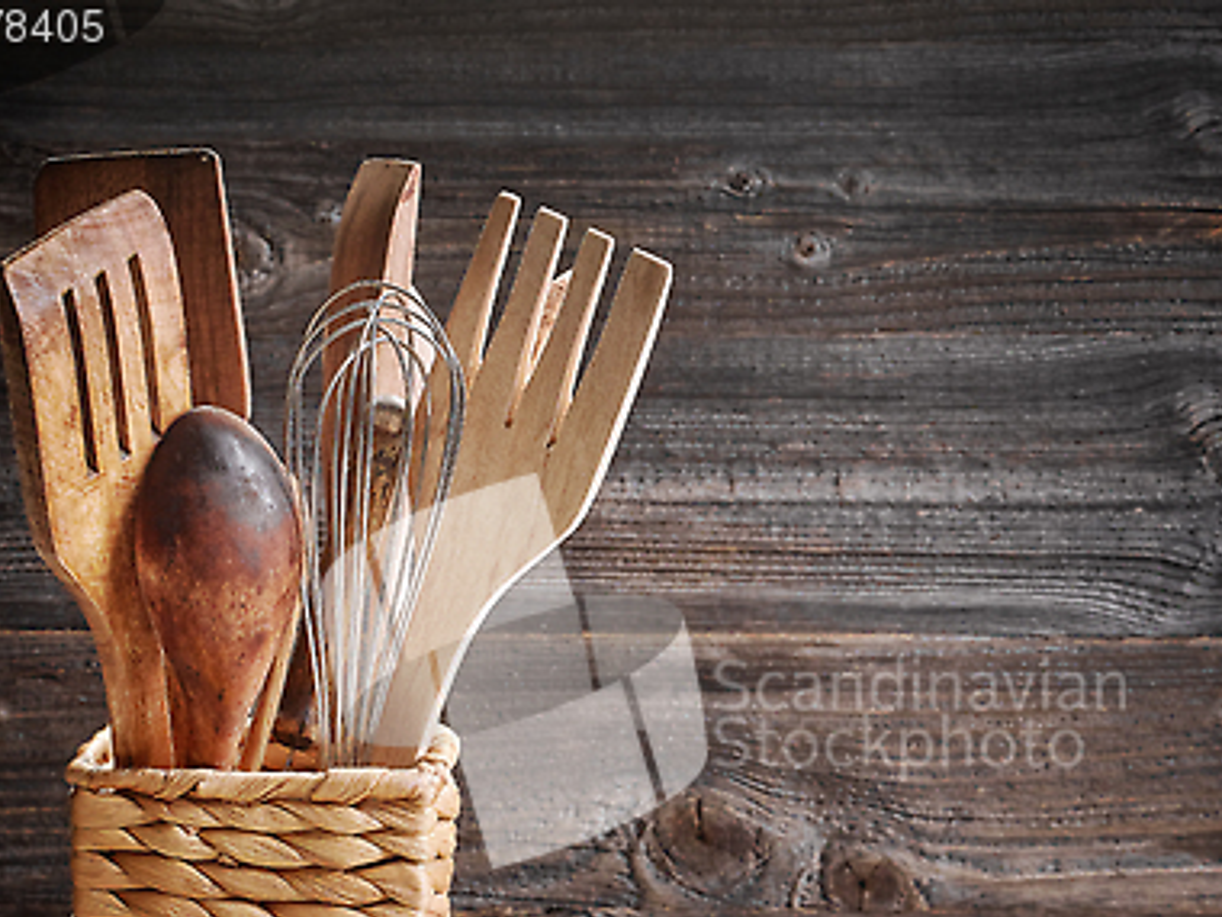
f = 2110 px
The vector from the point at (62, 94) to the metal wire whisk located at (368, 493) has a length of 290 mm.
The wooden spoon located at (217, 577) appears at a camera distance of 670 mm.
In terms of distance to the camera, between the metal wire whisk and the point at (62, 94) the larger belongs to the point at (62, 94).
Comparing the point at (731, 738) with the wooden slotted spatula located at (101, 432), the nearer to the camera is the wooden slotted spatula located at (101, 432).
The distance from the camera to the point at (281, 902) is 694 mm.
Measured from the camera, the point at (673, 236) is 916 mm away.
